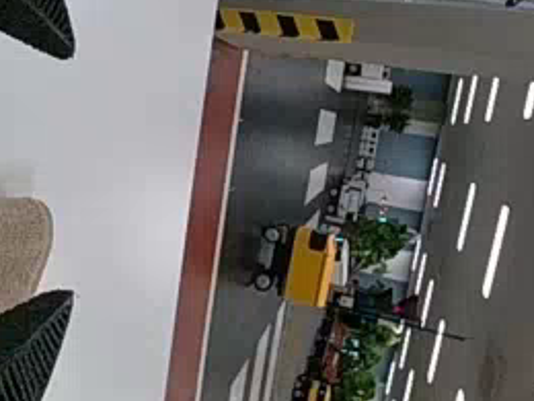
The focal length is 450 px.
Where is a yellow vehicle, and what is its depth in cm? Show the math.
Position in the image: (298, 249)
Opposite edges: (288, 299), (304, 227)
Size in pixels = sqrt((304 - 288)^2 + (299 - 227)^2) = 74 px
Real size ≈ 73.5 cm
Distance from the camera = focal length * real size / size in pixels = 450 * 73.5 / 74 = 447.0 cm
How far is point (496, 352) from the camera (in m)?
5.271
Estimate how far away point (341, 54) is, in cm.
249.6
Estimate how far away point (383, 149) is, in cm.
1449.0
